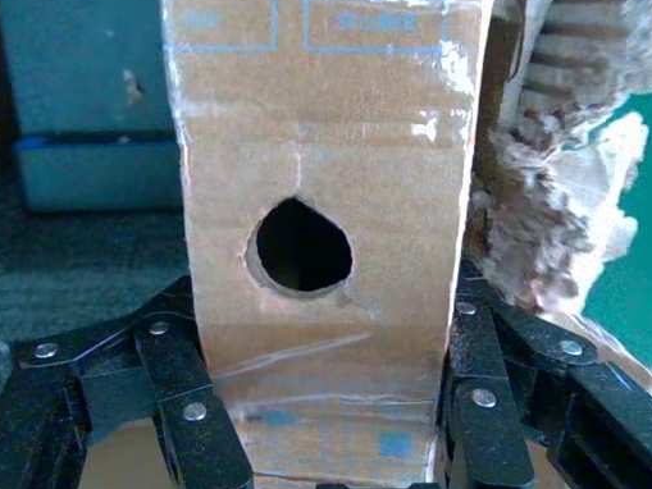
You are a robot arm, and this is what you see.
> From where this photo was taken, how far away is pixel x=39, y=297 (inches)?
10.7 inches
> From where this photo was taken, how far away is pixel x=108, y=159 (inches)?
12.5 inches
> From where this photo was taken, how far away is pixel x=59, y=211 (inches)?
12.8 inches
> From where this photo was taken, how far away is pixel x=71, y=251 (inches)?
11.3 inches
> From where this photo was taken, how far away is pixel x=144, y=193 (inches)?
12.9 inches
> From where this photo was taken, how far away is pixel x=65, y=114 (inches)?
12.7 inches
